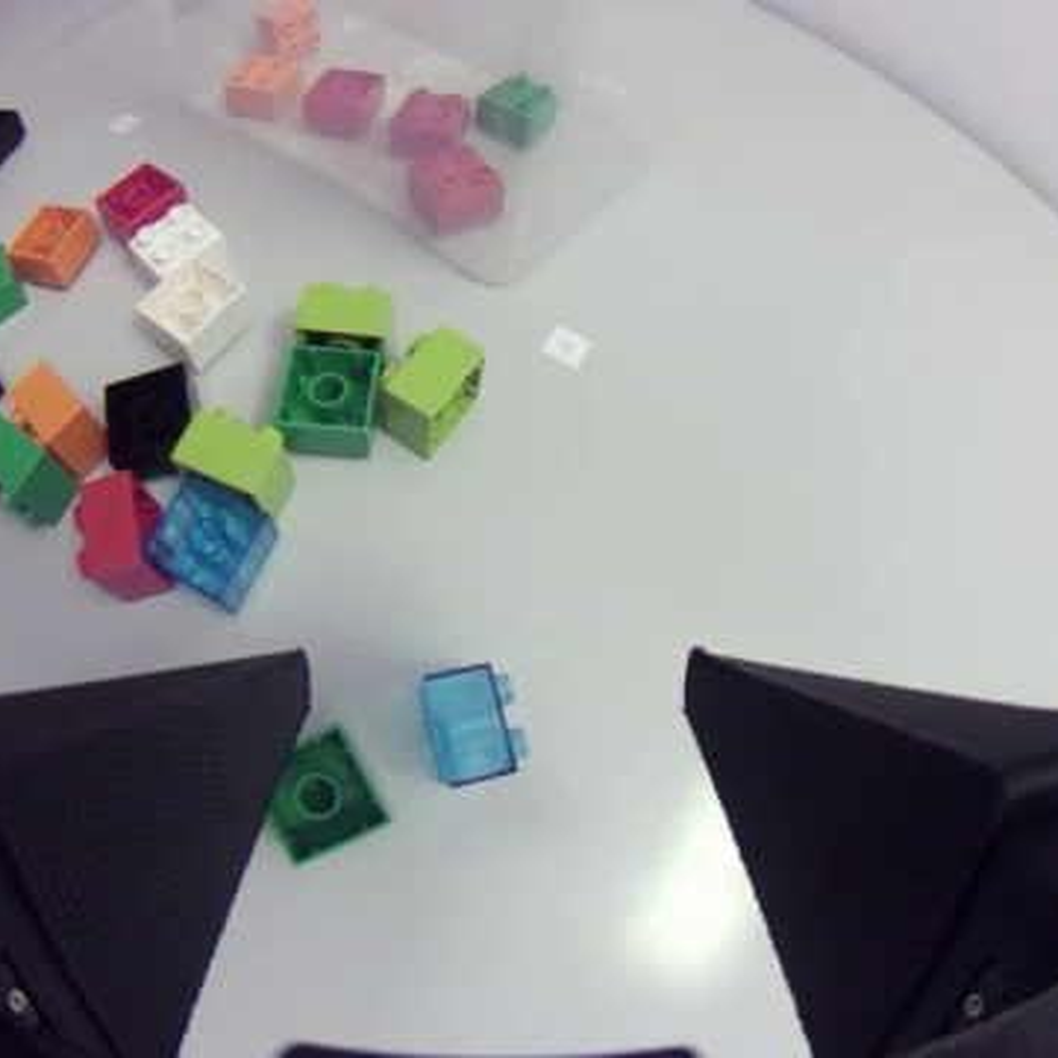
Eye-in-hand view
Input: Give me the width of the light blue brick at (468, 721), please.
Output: 2.3 centimeters
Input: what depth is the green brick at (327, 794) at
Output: 17.3 centimeters
